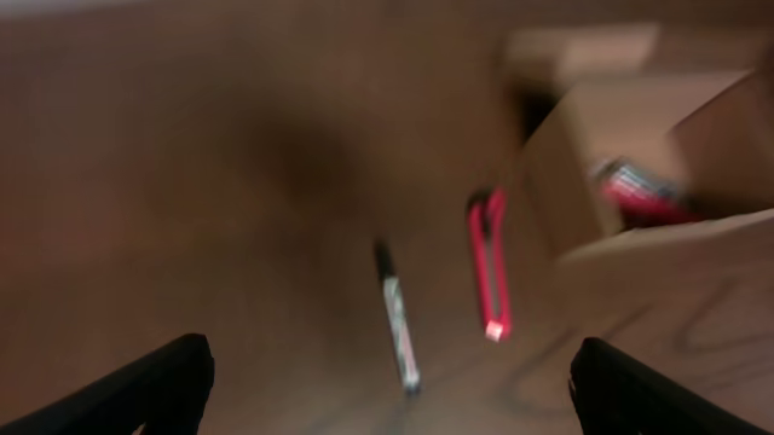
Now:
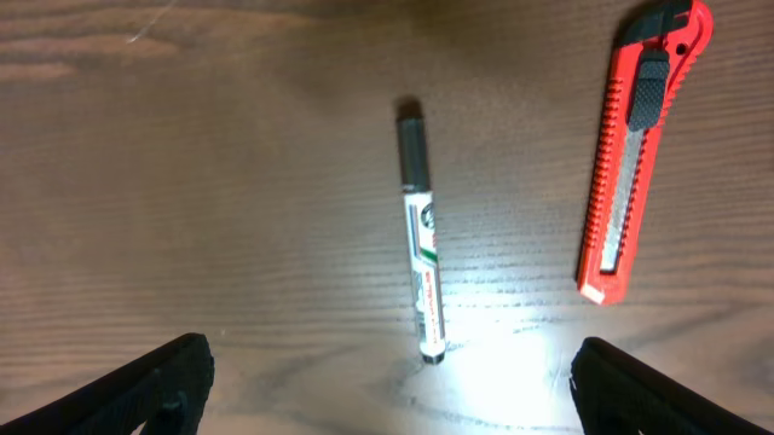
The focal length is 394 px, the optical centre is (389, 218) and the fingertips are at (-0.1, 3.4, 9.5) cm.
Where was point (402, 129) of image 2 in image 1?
[377, 249]
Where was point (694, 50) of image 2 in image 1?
[499, 210]
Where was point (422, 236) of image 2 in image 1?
[396, 305]
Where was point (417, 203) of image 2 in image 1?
[391, 284]
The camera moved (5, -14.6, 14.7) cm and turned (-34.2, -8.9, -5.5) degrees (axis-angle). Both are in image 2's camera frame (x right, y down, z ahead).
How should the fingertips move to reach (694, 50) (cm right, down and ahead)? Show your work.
In image 1: (499, 210)
Lens distortion: small
Corrected for the turn = (499, 210) rotated by (34.2, 8.9, 5.5) degrees = (618, -53)
Shift in y = -53 − 50 = -103 px
Pixels from centre = -53 − 218 = -271 px
Depth = (focal length × move down − pixels from centre × move ahead) ÷ shift = (394 × (-14.6) − (-271) × 14.7) ÷ (-103) = (-5752.4 − (-3983.7)) ÷ (-103) = -1768.7 ÷ (-103) = 17.2 cm
Right of the camera ≈ 13.5 cm
Down from the camera ≈ -7.5 cm
From the fingertips = (right, down, depth) − fingertips = (13.5, -7.5, 17.2) − (-0.1, 3.4, 9.5) = (13.6, -10.9, 7.7) cm
Would the fingertips close on that exact spot? no
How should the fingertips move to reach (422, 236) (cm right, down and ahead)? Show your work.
In image 1: (396, 305)
Lens distortion: small
Corrected for the turn = (396, 305) rotated by (34.2, 8.9, 5.5) degrees = (465, 64)
Shift in y = 64 − 236 = -172 px
Pixels from centre = 64 − 218 = -154 px
Depth = (focal length × move down − pixels from centre × move ahead) ÷ shift = (394 × (-14.6) − (-154) × 14.7) ÷ (-172) = (-5752.4 − (-2263.8)) ÷ (-172) = -3488.6 ÷ (-172) = 20.3 cm
Right of the camera = (x − centre x) × depth ÷ focal length = (422 − 389) × 20.3 ÷ 394 = 1.7 cm
Down from the camera = (y − centre y) × depth ÷ focal length = (236 − 218) × 20.3 ÷ 394 = 0.9 cm
From the fingertips = (right, down, depth) − fingertips = (1.7, 0.9, 20.3) − (-0.1, 3.4, 9.5) = (1.8, -2.5, 10.8) cm
Would the fingertips close on that exact spot? no
